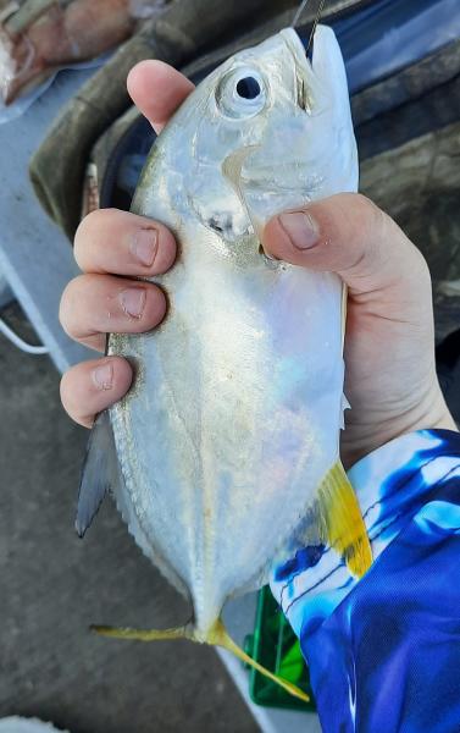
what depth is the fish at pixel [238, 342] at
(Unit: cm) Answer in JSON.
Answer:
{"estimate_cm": 27.0}
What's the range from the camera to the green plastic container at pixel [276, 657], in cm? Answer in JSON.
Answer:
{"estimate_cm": 41.9}
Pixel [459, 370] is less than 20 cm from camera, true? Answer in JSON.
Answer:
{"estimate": false}
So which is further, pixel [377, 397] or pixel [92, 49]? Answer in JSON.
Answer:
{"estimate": "pixel [92, 49]"}
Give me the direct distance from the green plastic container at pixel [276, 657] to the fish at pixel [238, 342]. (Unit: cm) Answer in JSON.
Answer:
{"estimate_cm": 20.1}
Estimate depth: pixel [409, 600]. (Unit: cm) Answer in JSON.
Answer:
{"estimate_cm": 28.5}
